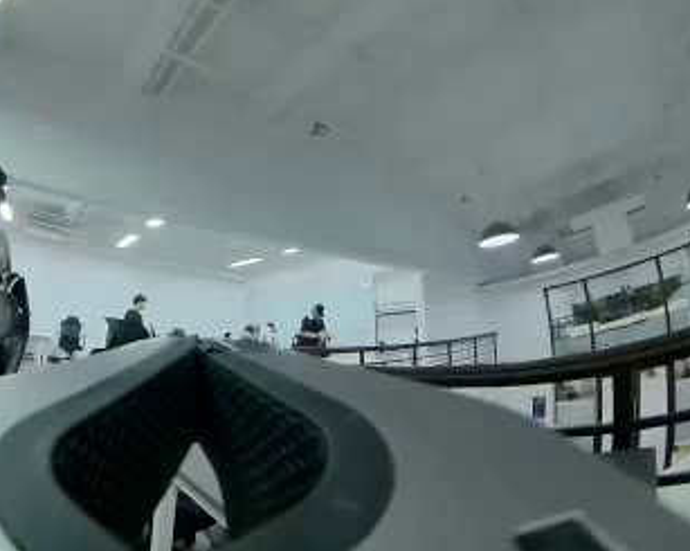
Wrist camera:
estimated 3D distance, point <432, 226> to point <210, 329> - 15.5 feet.
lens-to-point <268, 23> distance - 7.9 feet.
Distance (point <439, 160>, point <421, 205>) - 3.1 feet.
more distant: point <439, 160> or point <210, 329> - Point <210, 329>.
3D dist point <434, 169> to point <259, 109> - 10.3 feet.
